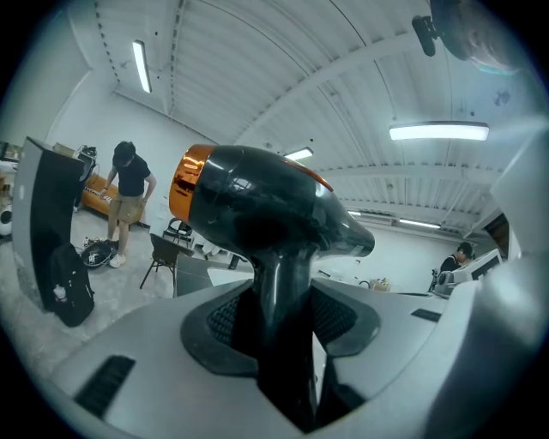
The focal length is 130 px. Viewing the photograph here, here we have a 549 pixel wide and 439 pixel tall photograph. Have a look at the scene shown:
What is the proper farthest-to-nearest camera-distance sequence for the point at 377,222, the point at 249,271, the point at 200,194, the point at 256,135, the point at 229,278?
the point at 377,222 > the point at 256,135 > the point at 249,271 > the point at 229,278 > the point at 200,194

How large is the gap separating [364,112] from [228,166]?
2.00 m

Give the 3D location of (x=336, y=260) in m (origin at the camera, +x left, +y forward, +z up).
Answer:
(-2.549, 5.084, -1.803)

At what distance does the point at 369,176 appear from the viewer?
2101 mm

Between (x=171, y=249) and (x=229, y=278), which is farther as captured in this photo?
(x=171, y=249)

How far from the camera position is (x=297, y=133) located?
2027 millimetres

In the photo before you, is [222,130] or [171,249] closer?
[171,249]

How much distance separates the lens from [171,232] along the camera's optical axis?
2.47 m

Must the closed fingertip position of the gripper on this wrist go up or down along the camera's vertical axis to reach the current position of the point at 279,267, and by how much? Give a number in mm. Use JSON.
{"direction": "up", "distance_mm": 20}

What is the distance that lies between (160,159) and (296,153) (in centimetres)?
295.5

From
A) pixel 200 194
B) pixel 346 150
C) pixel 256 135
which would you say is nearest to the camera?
pixel 200 194

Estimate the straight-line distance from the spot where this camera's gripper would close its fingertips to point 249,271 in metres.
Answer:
0.91

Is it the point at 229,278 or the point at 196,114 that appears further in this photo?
the point at 196,114

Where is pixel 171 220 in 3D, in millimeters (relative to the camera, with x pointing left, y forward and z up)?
(2048, 2146, -58)

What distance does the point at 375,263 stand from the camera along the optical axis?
4.03 meters

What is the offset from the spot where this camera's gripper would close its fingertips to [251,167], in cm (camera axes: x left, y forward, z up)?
(2.4, -3.0, 8.6)

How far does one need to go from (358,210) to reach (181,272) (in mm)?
4971

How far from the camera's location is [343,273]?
470.7 cm

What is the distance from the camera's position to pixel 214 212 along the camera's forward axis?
0.261 feet

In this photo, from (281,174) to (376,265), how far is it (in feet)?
18.63

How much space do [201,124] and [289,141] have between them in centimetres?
218.3

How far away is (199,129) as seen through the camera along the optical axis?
2.47 meters

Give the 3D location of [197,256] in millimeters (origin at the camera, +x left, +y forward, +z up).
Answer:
(1598, 2342, -792)

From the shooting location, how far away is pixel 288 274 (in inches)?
3.26

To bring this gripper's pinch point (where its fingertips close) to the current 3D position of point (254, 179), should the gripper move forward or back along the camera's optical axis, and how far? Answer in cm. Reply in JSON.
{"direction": "back", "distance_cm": 3.1}

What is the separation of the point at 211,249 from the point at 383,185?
4067mm

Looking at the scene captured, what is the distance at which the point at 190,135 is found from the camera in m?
2.50
